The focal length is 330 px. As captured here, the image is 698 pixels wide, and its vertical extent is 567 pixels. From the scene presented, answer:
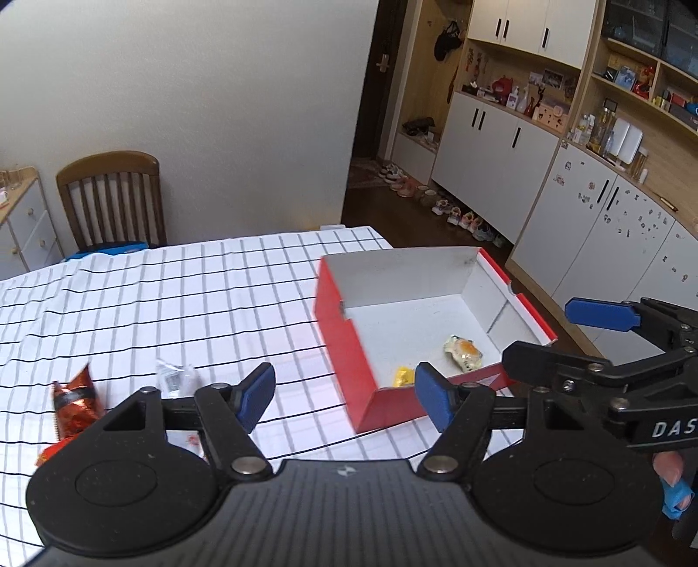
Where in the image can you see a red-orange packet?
(50, 454)

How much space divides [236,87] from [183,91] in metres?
0.173

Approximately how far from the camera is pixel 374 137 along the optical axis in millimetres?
2708

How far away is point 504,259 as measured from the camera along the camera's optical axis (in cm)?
191.7

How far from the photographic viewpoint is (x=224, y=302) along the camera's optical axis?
440 millimetres

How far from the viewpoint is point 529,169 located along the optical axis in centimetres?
154.5

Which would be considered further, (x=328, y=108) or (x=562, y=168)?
(x=562, y=168)

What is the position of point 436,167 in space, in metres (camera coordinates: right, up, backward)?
(0.681, 0.922, -2.252)

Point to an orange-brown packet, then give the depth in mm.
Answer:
(76, 404), 235 mm

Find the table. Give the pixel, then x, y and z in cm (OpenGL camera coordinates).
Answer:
(175, 296), at (-24.8, -0.8, -43.1)

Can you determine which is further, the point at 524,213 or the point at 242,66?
the point at 524,213

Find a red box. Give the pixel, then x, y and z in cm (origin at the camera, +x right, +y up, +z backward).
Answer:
(338,331), at (-0.7, -4.3, -35.0)

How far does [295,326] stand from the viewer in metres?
0.430

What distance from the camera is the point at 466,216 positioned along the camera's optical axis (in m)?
2.111

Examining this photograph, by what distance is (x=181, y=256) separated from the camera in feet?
1.626

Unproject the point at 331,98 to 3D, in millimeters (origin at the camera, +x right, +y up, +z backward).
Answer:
(-49, 674, -1000)

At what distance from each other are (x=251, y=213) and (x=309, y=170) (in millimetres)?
274

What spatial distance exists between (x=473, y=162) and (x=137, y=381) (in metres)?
2.157

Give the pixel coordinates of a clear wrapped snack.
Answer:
(177, 377)

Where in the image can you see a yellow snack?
[404, 376]

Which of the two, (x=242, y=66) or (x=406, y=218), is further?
(x=406, y=218)

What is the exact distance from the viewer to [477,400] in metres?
0.088

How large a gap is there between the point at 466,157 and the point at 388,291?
1.900 meters
